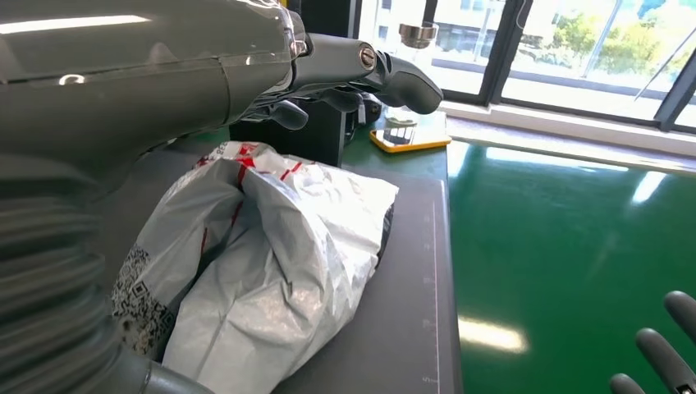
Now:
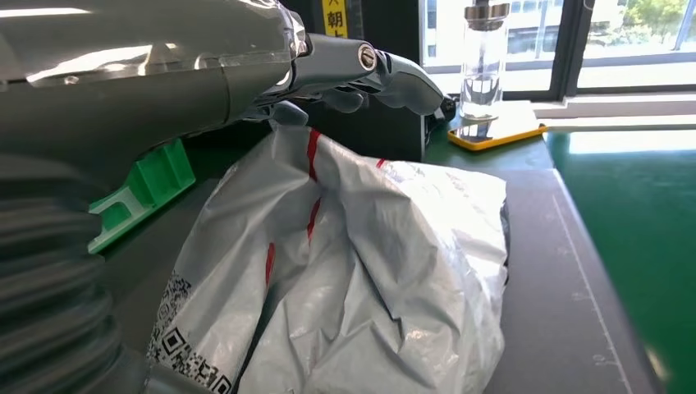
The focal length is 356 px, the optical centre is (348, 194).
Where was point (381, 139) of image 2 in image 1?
[304, 139]
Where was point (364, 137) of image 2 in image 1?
[289, 135]
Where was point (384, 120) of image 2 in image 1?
[308, 123]
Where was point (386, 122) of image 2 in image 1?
[309, 126]
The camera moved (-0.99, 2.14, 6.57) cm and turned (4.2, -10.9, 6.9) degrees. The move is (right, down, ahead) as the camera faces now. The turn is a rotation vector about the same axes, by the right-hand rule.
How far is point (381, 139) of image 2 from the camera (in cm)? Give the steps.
In image 1: (304, 139)
Lens distortion: small
Without the rotation = (304, 139) rotated by (-4.2, 10.9, -6.9) degrees = (367, 167)
Parallax in y = 167 − 139 = 28 px
Pixels from centre = 167 − 194 = -27 px
Depth = (focal length × move down − pixels from centre × move ahead) ÷ parallax = (356 × 2.14 − (-27) × 6.57) ÷ 28 = (761.84 − (-177.39)) ÷ 28 = 939.23 ÷ 28 = 33.5 cm
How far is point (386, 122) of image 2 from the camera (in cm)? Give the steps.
In image 1: (309, 126)
Lens distortion: small
Without the rotation = (309, 126) rotated by (-4.2, 10.9, -6.9) degrees = (371, 154)
Parallax in y = 154 − 122 = 32 px
Pixels from centre = 154 − 194 = -40 px
Depth = (focal length × move down − pixels from centre × move ahead) ÷ parallax = (356 × 2.14 − (-40) × 6.57) ÷ 32 = (761.84 − (-262.8)) ÷ 32 = 1024.64 ÷ 32 = 32.0 cm
